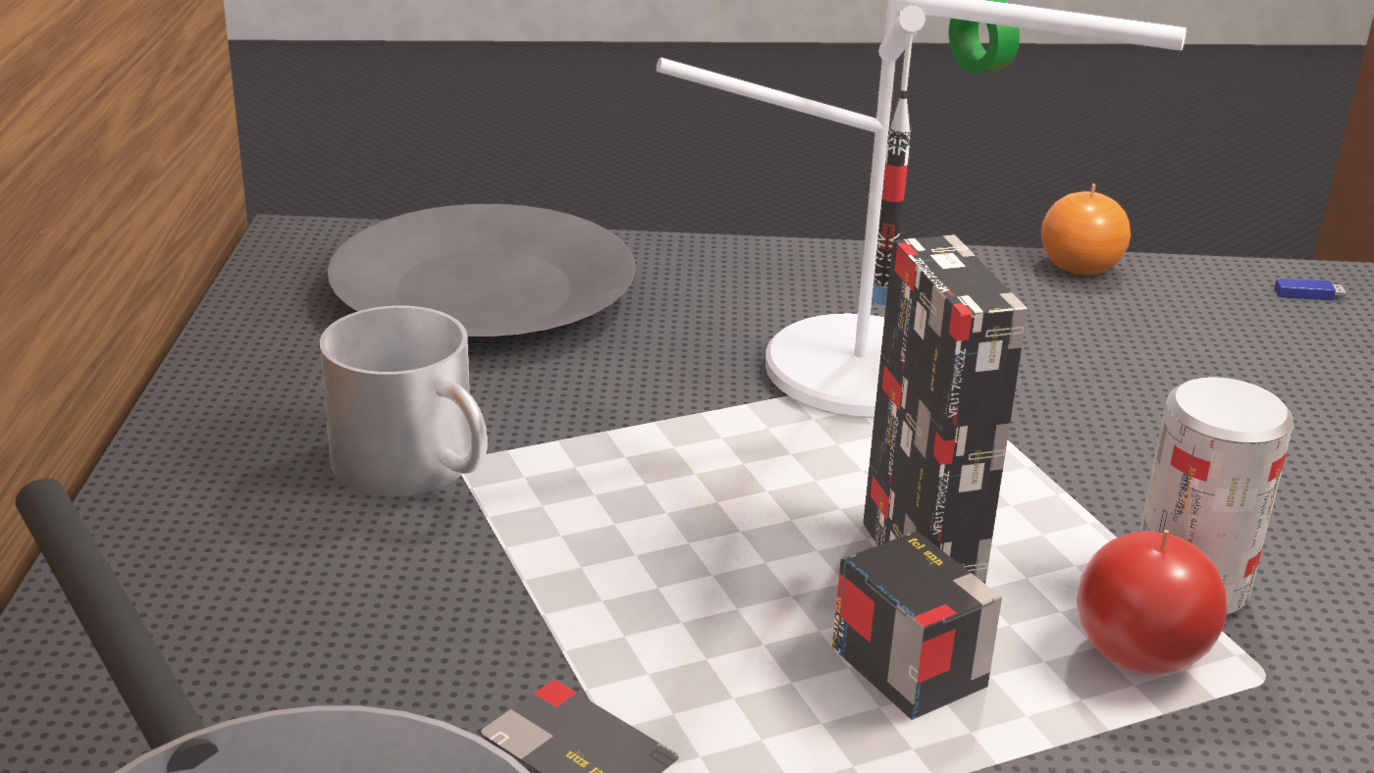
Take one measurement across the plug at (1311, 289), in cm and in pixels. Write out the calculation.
Real span ≈ 5.5 cm
Edges: (1274, 287), (1344, 291)
Span in pixels = √((1344 − 1274)² + (291 − 287)²) = 70 px
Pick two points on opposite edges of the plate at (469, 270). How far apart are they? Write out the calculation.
Real span ≈ 22.7 cm
Edges: (328, 270), (635, 270)
Span in pixels = 635 − 328 = 307 px
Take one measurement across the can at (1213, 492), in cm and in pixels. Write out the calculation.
Real span ≈ 6.5 cm
Edges: (1150, 476), (1272, 507)
Span in pixels = √((1272 − 1150)² + (507 − 476)²) = 126 px
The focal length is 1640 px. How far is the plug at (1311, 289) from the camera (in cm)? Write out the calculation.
Distance = focal length × real span / span in pixels = 1640 × 5.5 / 70 = 128.9 cm
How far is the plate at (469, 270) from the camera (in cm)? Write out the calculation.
Distance = focal length × real span / span in pixels = 1640 × 22.7 / 307 = 121.3 cm
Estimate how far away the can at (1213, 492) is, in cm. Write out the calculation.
Distance = focal length × real span / span in pixels = 1640 × 6.5 / 126 = 84.6 cm
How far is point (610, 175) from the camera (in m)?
3.454
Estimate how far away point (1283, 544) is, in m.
0.984
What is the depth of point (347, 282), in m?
1.206
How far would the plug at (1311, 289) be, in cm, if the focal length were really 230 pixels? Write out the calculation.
Distance = focal length × real span / span in pixels = 230 × 5.5 / 70 = 18.1 cm
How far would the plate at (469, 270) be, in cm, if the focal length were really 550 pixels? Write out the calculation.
Distance = focal length × real span / span in pixels = 550 × 22.7 / 307 = 40.7 cm
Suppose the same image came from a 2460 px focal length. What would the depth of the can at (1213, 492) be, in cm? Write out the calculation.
Distance = focal length × real span / span in pixels = 2460 × 6.5 / 126 = 126.9 cm
